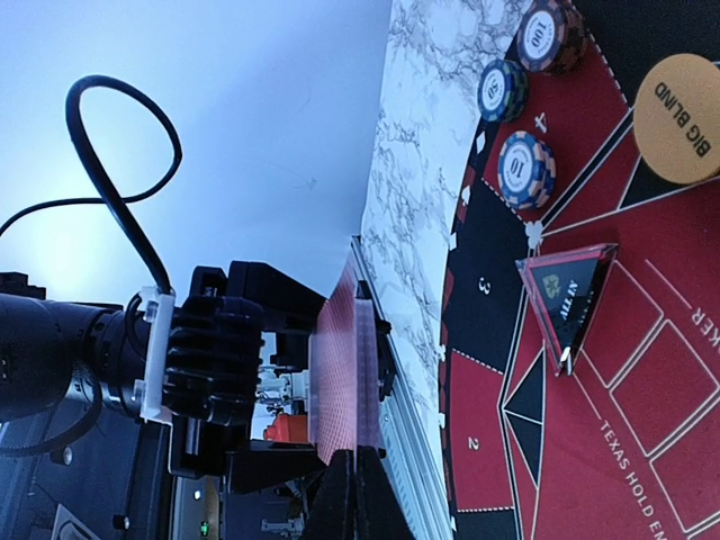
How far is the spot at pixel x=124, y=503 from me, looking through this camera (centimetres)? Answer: About 327.5 centimetres from the camera.
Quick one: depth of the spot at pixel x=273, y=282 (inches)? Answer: Close to 7.2 inches.
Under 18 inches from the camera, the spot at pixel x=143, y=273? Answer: No
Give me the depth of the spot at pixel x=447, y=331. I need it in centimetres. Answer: Its depth is about 31.0 centimetres.
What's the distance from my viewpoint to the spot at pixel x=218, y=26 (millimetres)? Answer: About 475 millimetres from the camera.
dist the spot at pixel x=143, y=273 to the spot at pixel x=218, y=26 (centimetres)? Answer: They're about 48.6 centimetres apart.
